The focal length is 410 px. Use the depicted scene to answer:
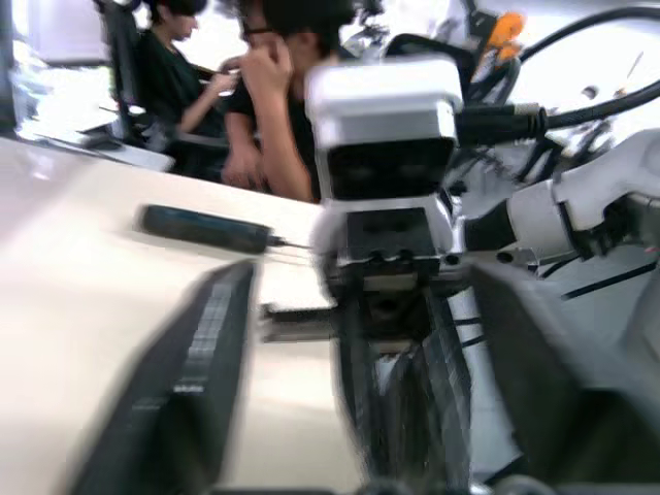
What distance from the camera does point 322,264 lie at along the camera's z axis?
6.37 inches

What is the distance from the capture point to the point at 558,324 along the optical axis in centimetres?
6.7

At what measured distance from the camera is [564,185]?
297 mm

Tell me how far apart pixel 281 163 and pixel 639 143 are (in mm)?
704

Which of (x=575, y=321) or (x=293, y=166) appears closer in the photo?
(x=575, y=321)

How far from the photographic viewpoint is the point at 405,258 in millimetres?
142

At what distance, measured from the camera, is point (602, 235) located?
27.6 centimetres

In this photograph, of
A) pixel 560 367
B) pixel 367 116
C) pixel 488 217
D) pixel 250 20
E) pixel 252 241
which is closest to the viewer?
pixel 560 367

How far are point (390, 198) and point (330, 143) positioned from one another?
3.8 centimetres

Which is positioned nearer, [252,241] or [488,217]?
[488,217]

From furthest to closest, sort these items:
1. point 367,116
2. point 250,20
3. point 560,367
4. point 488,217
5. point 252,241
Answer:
point 250,20 → point 252,241 → point 488,217 → point 367,116 → point 560,367

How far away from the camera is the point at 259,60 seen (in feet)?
2.86

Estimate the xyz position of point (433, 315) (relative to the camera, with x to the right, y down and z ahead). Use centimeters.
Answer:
(3.9, 2.6, 15.1)

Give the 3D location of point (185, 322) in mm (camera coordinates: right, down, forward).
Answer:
(-25, 14, 71)

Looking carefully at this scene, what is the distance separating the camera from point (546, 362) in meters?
0.07

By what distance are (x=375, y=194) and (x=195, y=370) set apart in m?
0.10

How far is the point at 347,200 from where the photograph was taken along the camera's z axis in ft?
0.49

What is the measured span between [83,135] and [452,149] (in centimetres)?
108.8

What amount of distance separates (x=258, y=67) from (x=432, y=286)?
33.16 inches

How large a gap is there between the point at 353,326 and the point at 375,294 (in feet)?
0.05

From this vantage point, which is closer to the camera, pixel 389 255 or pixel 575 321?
pixel 575 321

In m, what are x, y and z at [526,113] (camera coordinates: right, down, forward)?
(0.070, -0.046, 0.143)

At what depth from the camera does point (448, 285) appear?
152 mm
